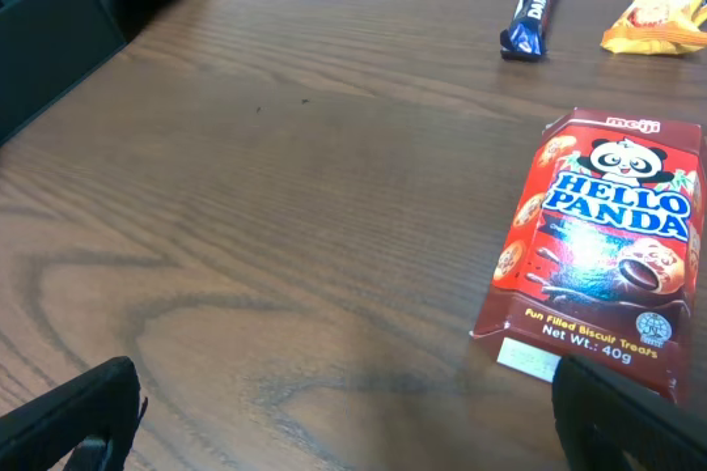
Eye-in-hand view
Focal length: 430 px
Which way must the camera pan, left or right, for the yellow snack pack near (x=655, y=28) to leave the frame without ever passing the middle? left
Splitting the image down the middle and listing items per half, on which half's list, right or left, does the yellow snack pack appear? right
